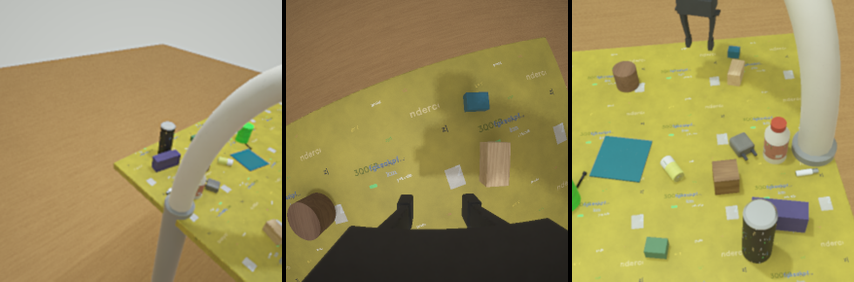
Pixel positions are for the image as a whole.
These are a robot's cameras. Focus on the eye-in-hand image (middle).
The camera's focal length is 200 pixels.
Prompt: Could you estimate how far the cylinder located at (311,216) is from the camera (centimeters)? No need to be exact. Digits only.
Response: 21

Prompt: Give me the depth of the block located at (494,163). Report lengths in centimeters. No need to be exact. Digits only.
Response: 22

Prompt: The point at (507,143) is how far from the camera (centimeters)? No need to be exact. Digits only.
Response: 22

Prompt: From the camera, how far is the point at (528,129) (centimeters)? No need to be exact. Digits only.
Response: 26

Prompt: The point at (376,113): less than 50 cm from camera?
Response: yes

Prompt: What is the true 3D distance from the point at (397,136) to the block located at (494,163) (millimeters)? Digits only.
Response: 126

